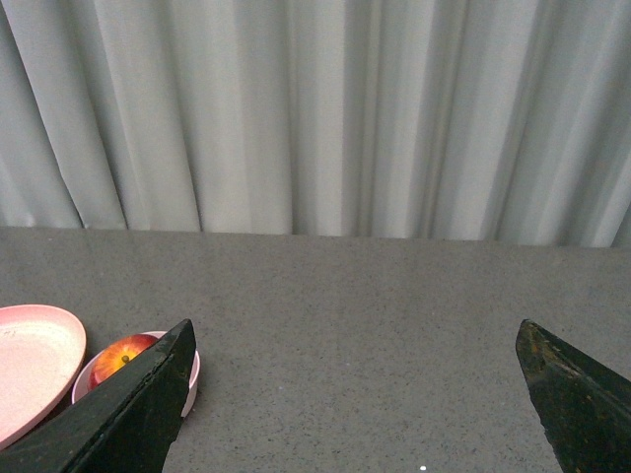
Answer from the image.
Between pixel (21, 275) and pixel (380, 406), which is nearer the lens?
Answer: Pixel (380, 406)
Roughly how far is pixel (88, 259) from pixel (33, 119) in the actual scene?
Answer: 24.9 cm
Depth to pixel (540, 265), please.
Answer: 65.5 cm
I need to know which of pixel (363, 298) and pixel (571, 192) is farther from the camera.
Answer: Pixel (571, 192)
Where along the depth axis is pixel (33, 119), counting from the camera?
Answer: 65.0 cm
